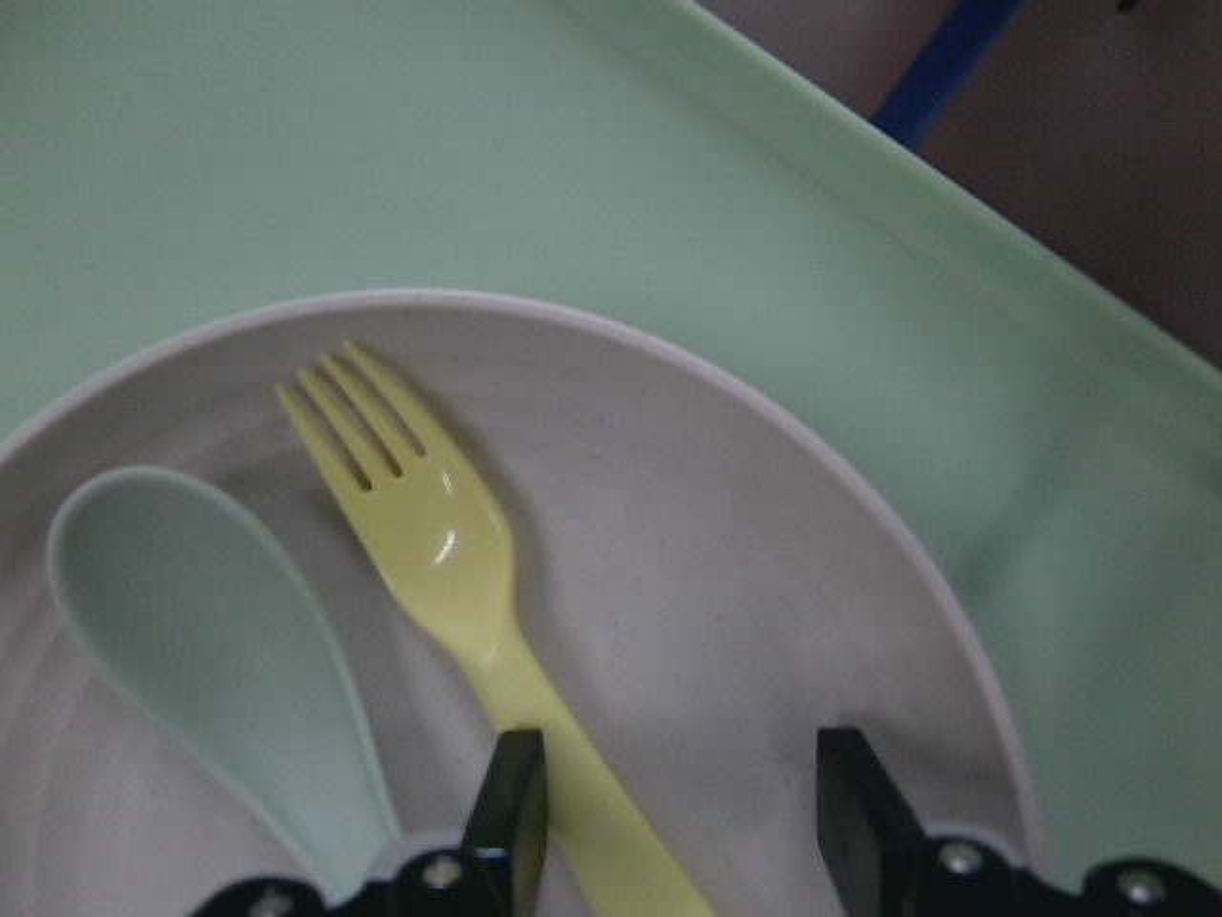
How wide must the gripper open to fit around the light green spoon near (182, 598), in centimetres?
3.6 cm
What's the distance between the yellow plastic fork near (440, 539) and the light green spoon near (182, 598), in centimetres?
4.8 cm
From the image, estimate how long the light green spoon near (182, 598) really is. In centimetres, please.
7.7 cm
